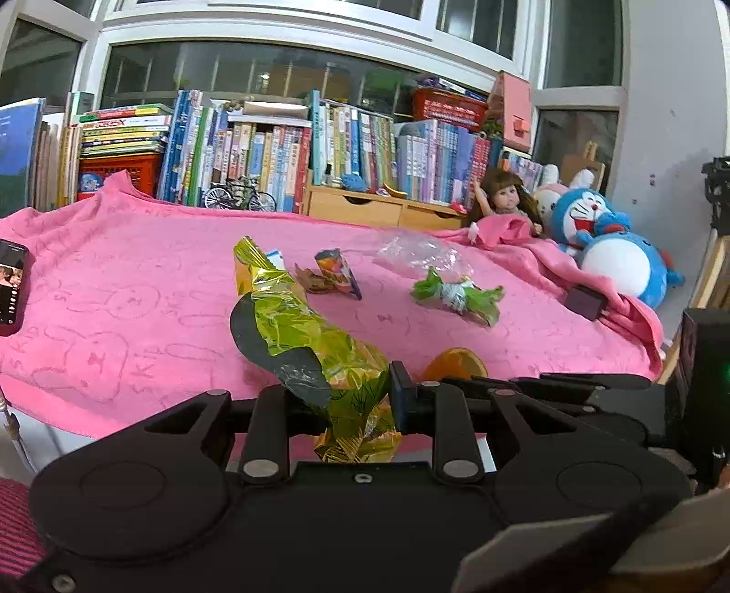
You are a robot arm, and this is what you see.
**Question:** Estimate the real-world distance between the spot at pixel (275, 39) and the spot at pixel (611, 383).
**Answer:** Straight line: 109.2 centimeters.

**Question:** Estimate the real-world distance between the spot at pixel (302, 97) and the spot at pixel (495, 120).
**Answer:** Straight line: 62.2 centimeters.

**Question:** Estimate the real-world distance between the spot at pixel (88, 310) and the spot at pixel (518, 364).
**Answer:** Straight line: 45.5 centimeters.

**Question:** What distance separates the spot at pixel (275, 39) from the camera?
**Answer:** Depth: 78.6 centimeters.

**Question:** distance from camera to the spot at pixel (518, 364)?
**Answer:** About 33.2 centimeters.

